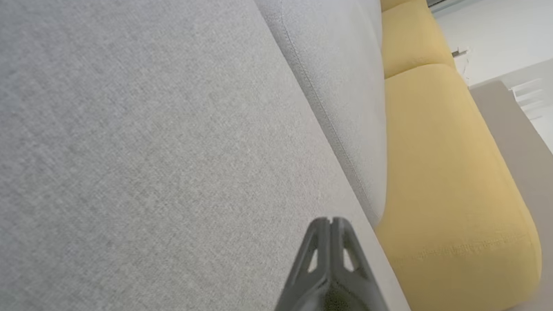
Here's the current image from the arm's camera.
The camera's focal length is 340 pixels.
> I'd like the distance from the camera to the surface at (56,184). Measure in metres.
Approx. 0.152 m
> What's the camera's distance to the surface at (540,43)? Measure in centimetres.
Approx. 177.7 cm
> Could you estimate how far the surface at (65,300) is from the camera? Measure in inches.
Approx. 5.5 in
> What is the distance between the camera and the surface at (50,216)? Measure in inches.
Approx. 5.7 in
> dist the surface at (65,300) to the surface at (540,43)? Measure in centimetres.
Approx. 237.8 cm
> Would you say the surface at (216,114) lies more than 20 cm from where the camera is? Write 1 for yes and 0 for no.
1
